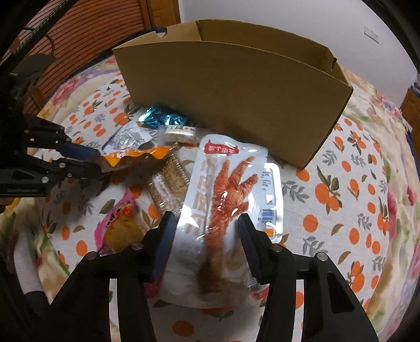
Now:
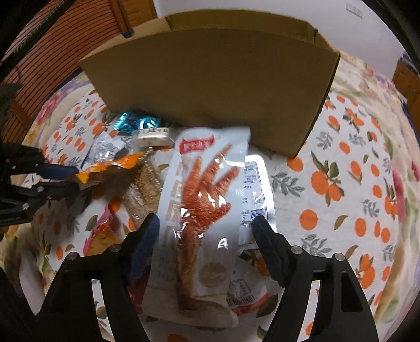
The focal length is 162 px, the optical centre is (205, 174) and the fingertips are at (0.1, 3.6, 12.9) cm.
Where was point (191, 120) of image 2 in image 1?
[215, 124]
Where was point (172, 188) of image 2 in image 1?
[198, 181]
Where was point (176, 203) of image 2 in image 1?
[201, 195]
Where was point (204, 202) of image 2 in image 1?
[232, 197]
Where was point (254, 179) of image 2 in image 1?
[268, 183]
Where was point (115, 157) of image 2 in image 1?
[140, 148]
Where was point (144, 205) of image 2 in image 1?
[170, 194]
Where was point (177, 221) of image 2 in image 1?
[202, 211]
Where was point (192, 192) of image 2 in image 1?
[222, 187]
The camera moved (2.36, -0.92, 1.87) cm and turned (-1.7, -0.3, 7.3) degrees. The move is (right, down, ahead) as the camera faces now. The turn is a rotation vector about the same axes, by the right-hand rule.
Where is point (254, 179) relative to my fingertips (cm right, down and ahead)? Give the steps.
In image 1: (268, 183)
Lens distortion: too large to triangulate
Estimated depth ≈ 14.4 cm
Right of the camera ≈ 4.5 cm
Down from the camera ≈ 0.5 cm
From the fingertips = (right, down, depth) - fingertips = (4.5, 0.5, 14.4) - (0.1, 3.6, 12.9) = (4.4, -3.1, 1.5) cm
Between the fingers? no
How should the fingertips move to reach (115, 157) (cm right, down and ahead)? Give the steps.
In image 1: (140, 148)
Lens distortion: too large to triangulate
Estimated depth ≈ 17.9 cm
Right of the camera ≈ -11.3 cm
Down from the camera ≈ -2.1 cm
From the fingertips = (right, down, depth) - fingertips = (-11.3, -2.1, 17.9) - (0.1, 3.6, 12.9) = (-11.4, -5.7, 5.0) cm
Between the fingers? no
